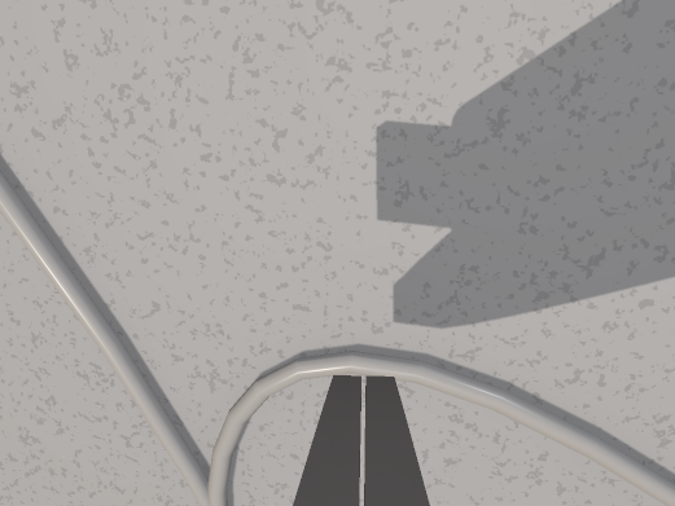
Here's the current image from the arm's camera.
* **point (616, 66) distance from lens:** 12.9 cm
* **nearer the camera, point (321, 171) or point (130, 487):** point (321, 171)
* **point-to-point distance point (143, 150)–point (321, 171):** 4.9 cm
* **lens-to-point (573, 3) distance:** 12.6 cm
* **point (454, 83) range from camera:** 13.8 cm
